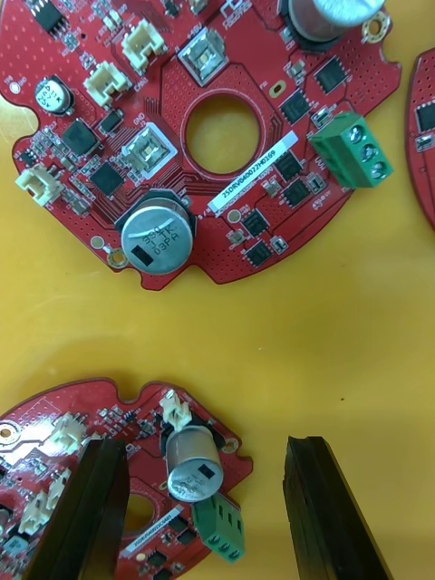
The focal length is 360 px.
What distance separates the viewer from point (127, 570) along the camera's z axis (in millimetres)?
134

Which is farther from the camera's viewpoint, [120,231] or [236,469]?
[236,469]

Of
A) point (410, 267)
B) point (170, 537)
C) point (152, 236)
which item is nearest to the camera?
point (152, 236)

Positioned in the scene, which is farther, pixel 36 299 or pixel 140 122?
pixel 36 299

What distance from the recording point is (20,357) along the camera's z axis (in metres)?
0.114

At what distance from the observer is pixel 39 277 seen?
0.350 ft

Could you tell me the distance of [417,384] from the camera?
11.6 centimetres

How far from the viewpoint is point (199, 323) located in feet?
0.362

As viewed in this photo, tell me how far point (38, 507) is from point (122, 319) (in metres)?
0.066

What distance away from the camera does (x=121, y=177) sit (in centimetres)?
8.9

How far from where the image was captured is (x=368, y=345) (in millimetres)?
112

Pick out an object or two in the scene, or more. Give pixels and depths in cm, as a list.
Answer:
- round red circuit board (82,426): 11.0 cm

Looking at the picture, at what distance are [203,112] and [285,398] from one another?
0.091 metres

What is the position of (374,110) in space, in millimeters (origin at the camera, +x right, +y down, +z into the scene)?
(43, -45, 92)

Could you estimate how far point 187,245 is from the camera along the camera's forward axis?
3.18 inches

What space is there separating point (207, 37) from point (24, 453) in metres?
0.127

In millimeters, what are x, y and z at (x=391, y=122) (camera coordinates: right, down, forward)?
(48, -42, 93)

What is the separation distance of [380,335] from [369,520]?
7.7 centimetres
